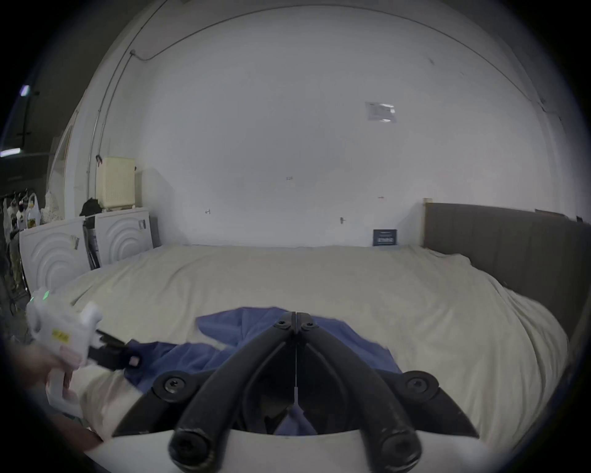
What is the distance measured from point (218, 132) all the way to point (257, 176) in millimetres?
488

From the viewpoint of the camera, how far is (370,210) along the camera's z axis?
3.529 ft

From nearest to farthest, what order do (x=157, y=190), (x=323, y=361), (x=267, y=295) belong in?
(x=323, y=361) < (x=267, y=295) < (x=157, y=190)

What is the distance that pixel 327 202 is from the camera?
1097 millimetres

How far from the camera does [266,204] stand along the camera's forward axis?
3.748ft

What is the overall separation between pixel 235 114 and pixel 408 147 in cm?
125.7

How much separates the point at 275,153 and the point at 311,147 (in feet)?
0.797

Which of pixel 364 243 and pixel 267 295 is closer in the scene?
pixel 267 295

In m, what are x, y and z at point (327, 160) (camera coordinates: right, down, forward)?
(0.206, -0.491, 1.044)

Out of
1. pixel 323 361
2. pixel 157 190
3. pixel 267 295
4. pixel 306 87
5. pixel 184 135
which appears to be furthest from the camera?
pixel 157 190

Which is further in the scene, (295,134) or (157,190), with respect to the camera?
(157,190)

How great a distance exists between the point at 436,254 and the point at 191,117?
1955mm

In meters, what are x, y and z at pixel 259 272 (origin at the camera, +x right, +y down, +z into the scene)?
(-0.149, 0.146, 0.703)

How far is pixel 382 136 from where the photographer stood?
0.966 meters

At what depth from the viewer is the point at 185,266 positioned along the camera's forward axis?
0.734 meters

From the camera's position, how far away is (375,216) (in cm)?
107.9

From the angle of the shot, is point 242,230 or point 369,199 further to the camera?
point 242,230

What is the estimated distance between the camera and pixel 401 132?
939 millimetres

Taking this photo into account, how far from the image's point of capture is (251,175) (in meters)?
1.114

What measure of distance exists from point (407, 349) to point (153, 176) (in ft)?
6.536

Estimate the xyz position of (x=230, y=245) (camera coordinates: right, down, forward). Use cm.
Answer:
(-48.0, 6.2, 123.4)

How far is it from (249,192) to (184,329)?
0.966 meters

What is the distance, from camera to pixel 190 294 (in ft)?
1.607
